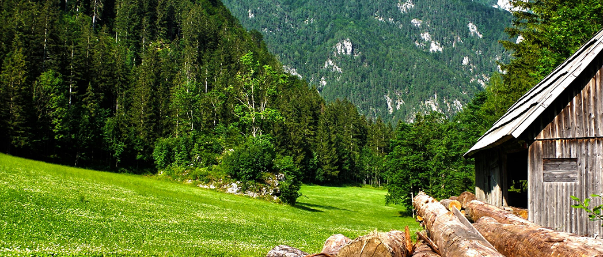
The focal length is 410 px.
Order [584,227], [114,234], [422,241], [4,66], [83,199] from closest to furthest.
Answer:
1. [422,241]
2. [584,227]
3. [114,234]
4. [83,199]
5. [4,66]

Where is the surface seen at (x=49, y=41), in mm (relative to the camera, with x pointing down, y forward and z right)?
(-15222, 73543, -44252)

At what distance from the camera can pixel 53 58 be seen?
71290 millimetres

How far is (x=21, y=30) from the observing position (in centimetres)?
6891

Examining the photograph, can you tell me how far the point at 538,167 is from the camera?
515 inches

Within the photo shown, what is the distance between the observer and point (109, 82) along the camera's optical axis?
8006 centimetres

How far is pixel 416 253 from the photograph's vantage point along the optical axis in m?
6.59

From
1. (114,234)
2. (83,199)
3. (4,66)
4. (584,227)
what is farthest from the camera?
(4,66)

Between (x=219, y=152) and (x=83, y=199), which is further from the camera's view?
(x=219, y=152)

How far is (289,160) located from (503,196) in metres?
31.1

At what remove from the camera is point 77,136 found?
199ft

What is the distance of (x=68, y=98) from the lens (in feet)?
233

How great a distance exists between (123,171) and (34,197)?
147 ft

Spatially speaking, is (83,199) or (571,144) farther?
(83,199)

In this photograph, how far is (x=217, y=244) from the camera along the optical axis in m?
15.6

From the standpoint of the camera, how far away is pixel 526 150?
14.8 m

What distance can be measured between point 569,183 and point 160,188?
31931mm

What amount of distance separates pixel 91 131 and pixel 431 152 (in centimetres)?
4985

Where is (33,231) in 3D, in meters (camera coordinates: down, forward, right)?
(3.57, 14.43, -9.21)

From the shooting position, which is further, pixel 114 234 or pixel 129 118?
pixel 129 118

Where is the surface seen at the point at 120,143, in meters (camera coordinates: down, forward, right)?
(2.35, 66.30, -28.74)

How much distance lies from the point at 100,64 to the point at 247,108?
3027 cm

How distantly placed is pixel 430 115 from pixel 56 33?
6717 centimetres
